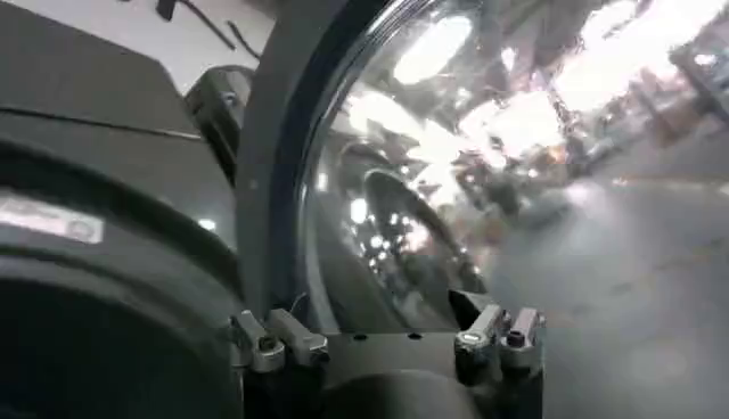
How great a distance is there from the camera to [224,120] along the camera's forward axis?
1.466 ft

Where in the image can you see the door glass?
(456, 172)
